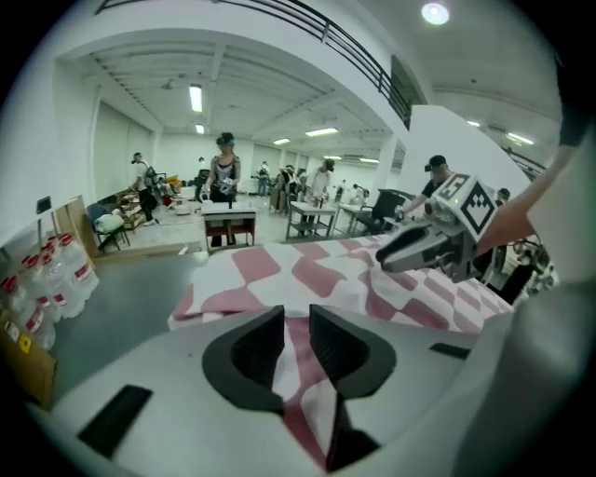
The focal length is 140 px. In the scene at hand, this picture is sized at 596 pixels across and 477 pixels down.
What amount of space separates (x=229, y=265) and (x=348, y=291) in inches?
7.73

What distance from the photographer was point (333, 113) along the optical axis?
2.635 meters

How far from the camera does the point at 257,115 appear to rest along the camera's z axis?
321.6 cm

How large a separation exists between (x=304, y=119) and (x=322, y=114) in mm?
693

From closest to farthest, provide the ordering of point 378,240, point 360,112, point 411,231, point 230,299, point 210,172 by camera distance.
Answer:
point 230,299, point 411,231, point 378,240, point 210,172, point 360,112

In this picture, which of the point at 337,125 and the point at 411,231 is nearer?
the point at 411,231

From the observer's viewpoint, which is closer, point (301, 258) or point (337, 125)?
point (301, 258)

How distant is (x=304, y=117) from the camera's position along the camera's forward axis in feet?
10.297

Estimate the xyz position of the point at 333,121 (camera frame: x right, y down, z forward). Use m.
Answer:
(0.991, -3.125, 3.082)

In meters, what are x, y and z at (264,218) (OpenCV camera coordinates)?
(-0.894, -0.544, 3.861)

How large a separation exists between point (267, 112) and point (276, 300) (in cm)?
448.6

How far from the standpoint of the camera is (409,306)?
17.9 centimetres

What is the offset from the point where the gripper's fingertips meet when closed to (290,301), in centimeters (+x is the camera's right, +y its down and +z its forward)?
(-1.7, 2.9, 6.2)

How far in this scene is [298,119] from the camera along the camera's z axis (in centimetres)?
330.4

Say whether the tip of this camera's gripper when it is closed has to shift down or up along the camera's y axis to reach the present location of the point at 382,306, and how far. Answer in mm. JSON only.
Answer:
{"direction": "down", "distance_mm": 50}

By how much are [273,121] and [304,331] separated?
5.012m

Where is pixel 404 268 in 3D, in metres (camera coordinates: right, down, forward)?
(0.154, 0.044, 0.171)

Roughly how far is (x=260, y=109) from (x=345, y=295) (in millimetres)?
4381

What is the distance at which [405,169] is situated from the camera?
293.2cm

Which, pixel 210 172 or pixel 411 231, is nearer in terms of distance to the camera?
pixel 411 231

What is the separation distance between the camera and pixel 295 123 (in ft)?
11.732

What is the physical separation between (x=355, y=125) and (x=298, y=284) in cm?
442.4

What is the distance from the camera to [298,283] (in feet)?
0.676

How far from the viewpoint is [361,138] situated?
3361 mm

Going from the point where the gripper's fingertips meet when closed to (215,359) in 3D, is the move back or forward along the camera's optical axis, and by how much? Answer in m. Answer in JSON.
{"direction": "back", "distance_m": 0.070}

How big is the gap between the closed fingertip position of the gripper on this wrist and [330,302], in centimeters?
9.0

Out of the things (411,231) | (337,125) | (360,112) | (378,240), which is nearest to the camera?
(411,231)
